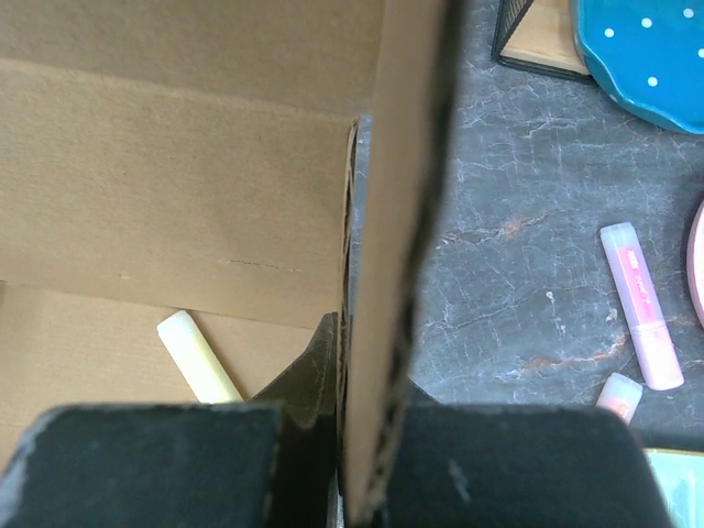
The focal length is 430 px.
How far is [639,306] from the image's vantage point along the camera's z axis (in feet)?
0.97

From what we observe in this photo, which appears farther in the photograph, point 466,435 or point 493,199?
point 493,199

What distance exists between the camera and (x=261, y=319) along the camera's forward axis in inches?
11.56

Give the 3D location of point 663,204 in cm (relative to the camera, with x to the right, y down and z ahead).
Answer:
(23.7, -4.6, 32.1)

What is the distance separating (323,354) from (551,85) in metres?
0.32

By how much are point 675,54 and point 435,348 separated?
0.900 feet

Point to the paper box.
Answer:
(166, 187)

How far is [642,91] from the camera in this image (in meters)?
0.30

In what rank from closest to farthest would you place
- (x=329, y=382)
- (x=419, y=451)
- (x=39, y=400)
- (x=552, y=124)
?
(x=419, y=451), (x=329, y=382), (x=39, y=400), (x=552, y=124)

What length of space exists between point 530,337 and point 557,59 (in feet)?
0.68

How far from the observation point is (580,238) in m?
0.32

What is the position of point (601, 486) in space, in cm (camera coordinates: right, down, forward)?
(1.8, 1.6, 3.0)

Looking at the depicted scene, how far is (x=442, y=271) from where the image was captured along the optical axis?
1.015 ft

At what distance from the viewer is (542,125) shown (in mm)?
325

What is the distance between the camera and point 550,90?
329 mm

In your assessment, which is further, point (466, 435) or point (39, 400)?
point (39, 400)

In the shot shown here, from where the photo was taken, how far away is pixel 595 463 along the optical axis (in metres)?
0.03

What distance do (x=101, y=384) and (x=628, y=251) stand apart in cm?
37.6
